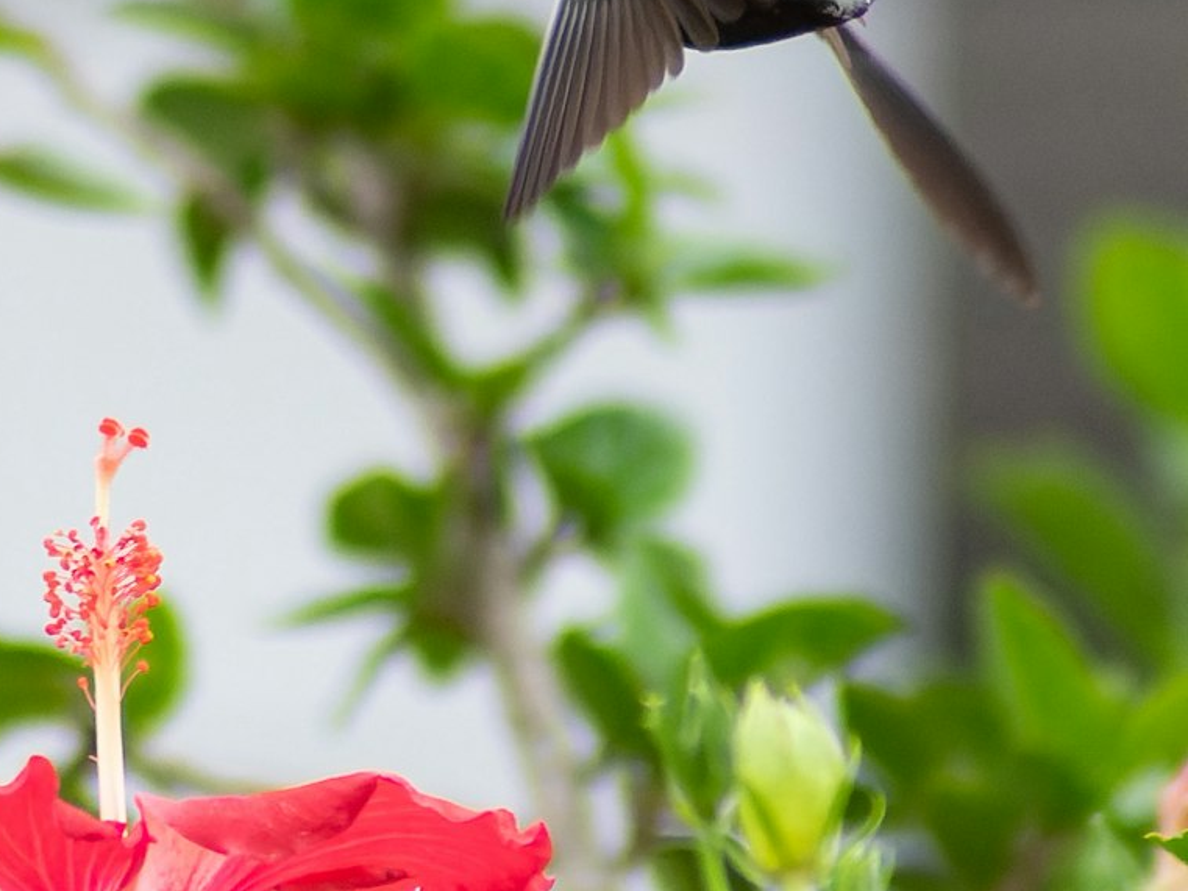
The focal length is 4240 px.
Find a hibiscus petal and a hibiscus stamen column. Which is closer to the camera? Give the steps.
Hibiscus petal: at (314, 863), depth ≈ 68.9 cm
Hibiscus stamen column: at (106, 609), depth ≈ 77.2 cm
Depths: 68.9 < 77.2
Closer: hibiscus petal
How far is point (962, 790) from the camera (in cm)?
99.4
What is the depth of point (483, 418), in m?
1.106
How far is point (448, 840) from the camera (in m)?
0.685
